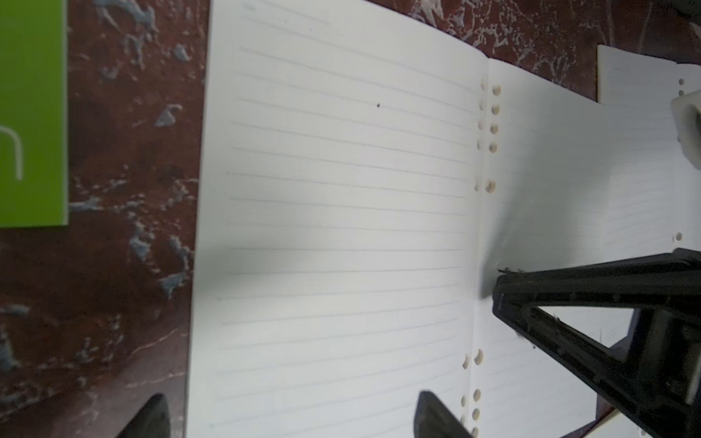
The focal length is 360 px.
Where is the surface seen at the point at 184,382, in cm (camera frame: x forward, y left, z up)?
(11.5, 5.5, -5.0)

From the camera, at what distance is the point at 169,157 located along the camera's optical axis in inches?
4.19

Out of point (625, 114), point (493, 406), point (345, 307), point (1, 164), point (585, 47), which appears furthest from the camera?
point (625, 114)

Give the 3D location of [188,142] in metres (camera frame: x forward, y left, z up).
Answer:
(0.110, 0.053, 0.023)

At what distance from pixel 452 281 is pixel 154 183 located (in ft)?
0.494

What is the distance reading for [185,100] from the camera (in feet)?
0.355

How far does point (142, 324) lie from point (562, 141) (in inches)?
10.34

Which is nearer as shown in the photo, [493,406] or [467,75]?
[467,75]

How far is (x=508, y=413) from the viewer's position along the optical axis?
0.783ft

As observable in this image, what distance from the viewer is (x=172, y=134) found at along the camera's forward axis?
107mm

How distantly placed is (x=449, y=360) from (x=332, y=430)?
2.93 inches

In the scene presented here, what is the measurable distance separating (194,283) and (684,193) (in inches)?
18.47

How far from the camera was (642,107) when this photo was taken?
13.17 inches

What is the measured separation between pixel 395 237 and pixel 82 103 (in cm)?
13.0

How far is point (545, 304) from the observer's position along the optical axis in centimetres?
19.1

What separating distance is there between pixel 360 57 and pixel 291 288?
9.3 centimetres

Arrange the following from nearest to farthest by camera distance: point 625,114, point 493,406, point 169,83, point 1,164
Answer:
point 1,164, point 169,83, point 493,406, point 625,114

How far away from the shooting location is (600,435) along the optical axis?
12.50 inches

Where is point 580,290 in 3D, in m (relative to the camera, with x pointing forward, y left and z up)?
(0.184, -0.100, -0.029)

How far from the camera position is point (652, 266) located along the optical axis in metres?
0.192

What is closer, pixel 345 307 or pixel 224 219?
pixel 224 219

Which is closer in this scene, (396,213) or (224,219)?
(224,219)

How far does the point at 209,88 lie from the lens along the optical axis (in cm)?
11.3
